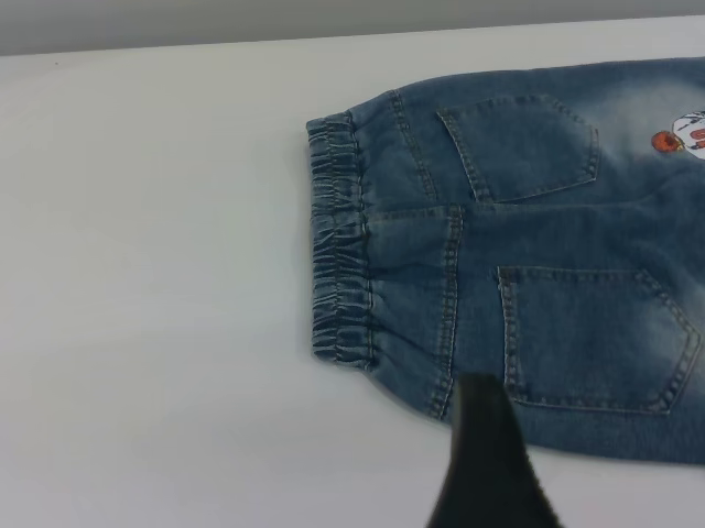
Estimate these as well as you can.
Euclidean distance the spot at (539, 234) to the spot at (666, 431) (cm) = 17.3
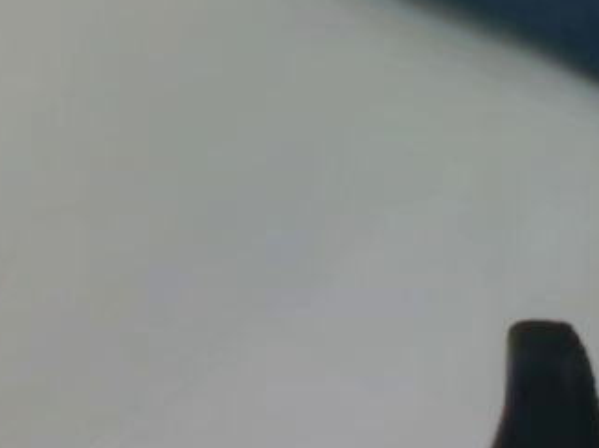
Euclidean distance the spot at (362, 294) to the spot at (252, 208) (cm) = 7.8
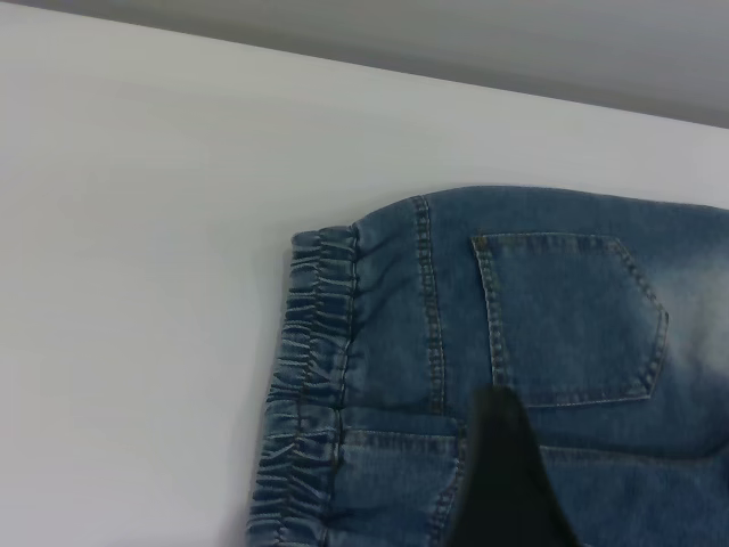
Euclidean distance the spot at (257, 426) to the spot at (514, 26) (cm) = 36.6
